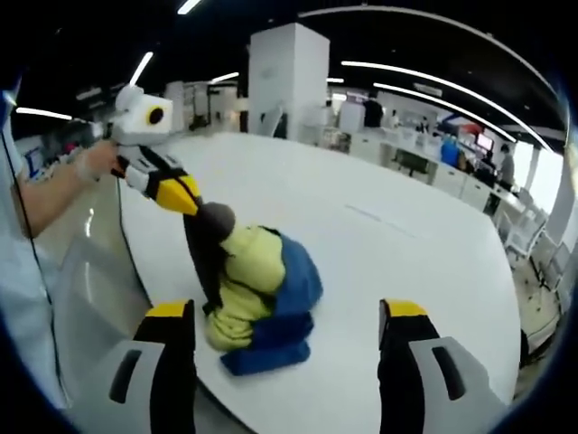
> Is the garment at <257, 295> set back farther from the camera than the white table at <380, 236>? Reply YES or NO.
NO
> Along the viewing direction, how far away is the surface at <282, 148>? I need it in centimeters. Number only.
115.8
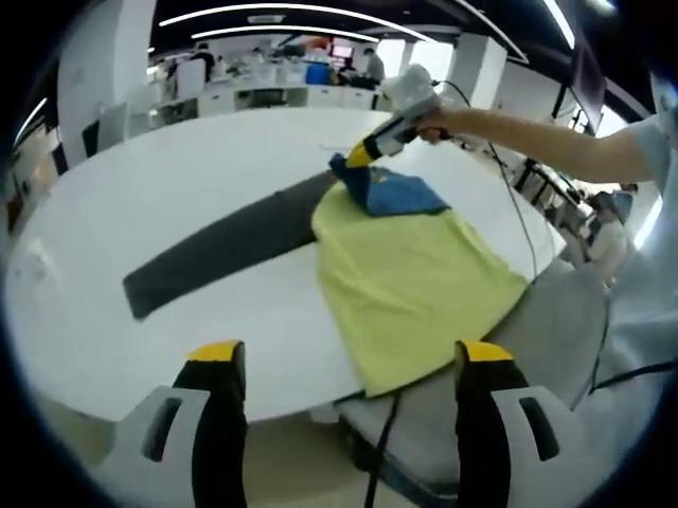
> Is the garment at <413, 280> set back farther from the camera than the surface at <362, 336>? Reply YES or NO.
YES
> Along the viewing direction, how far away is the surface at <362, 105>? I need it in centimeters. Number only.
225.8
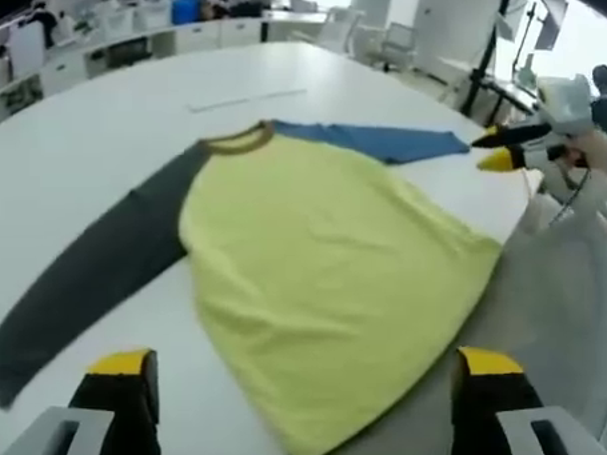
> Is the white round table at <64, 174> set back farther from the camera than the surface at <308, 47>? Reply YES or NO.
NO
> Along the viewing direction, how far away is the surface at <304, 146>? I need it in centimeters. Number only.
45.4
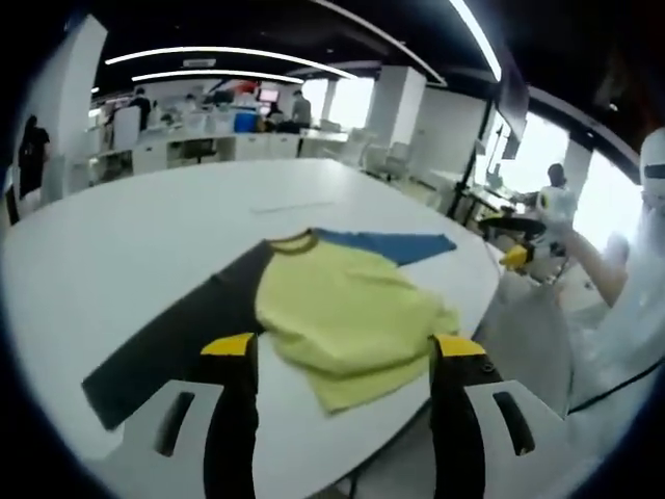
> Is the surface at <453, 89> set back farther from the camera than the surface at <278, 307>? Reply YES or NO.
YES
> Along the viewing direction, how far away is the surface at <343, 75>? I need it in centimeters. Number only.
485.2
